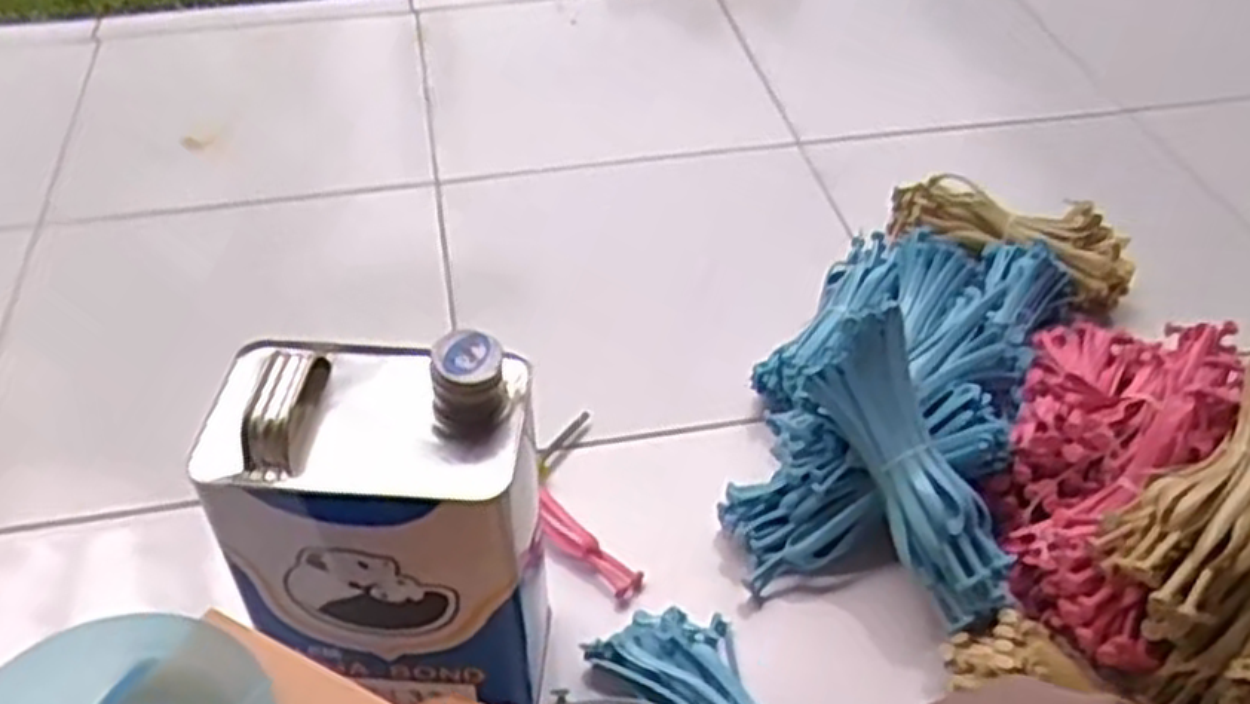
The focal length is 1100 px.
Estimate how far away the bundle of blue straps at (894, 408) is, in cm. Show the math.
Endpoints: (1031, 242), (952, 631)
Real span ≈ 30.8 cm
Span in pixels = sqrt((1031 - 952)^2 + (631 - 242)^2) = 397 px
Distance = focal length * real span / span in pixels = 1100 * 30.8 / 397 = 85.3 cm
